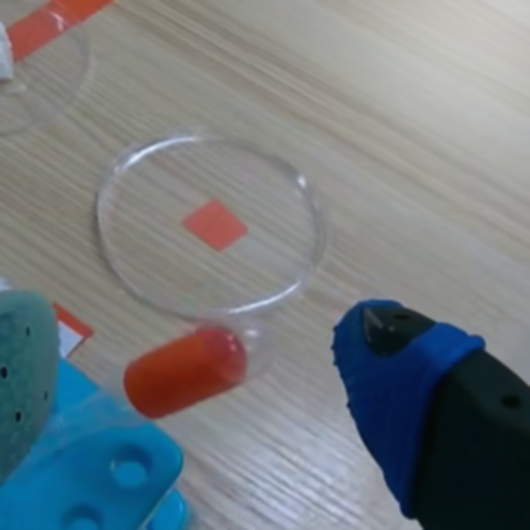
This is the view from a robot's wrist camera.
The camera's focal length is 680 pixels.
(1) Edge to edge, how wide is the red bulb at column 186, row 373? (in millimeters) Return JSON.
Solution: {"answer_mm": 12}
